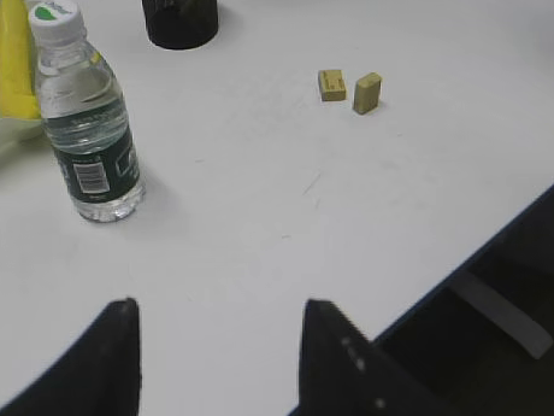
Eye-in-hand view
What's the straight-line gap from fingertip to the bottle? ~11.4 inches
